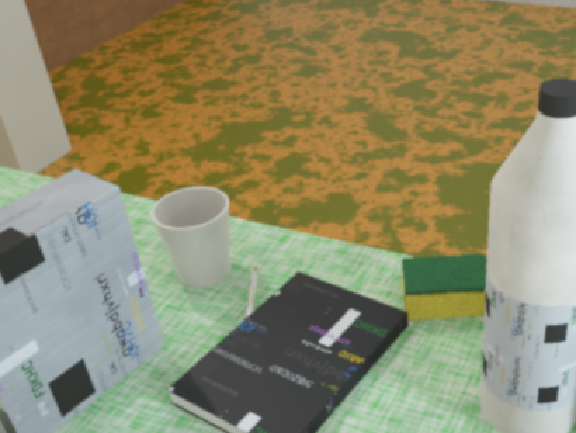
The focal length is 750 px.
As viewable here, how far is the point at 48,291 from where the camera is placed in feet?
2.173

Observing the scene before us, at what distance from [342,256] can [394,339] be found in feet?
0.530

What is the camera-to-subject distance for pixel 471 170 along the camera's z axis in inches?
103.86

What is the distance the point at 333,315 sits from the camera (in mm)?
773

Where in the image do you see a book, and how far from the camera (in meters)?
(290, 364), 0.721 meters

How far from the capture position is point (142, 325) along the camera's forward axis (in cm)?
76.0

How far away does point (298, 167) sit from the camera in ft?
9.153

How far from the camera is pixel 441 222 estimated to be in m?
2.391

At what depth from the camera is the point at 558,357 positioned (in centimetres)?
57.4

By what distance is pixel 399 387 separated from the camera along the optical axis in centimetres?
70.3

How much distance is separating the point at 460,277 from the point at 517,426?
18.4 cm

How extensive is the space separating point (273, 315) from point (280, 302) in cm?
2.1

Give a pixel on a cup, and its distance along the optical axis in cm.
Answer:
[200,243], 82.7 cm

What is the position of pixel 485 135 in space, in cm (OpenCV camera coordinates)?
(75.5, -31.0, 284.1)

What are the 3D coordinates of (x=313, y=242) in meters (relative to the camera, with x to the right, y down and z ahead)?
(0.032, 0.032, 0.919)
